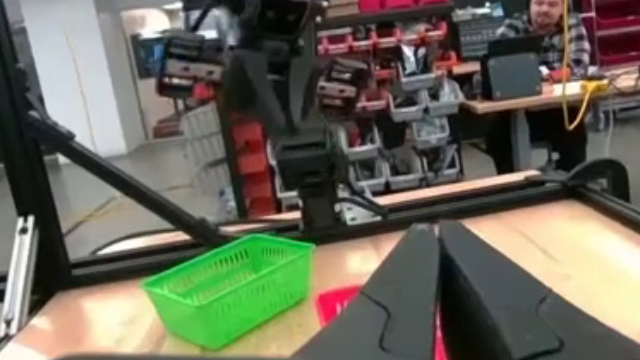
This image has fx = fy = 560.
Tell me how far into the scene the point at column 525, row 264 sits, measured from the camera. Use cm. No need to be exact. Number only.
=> 59
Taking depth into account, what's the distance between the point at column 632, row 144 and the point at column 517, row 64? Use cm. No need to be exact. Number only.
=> 200
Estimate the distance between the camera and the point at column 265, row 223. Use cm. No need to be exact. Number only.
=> 83
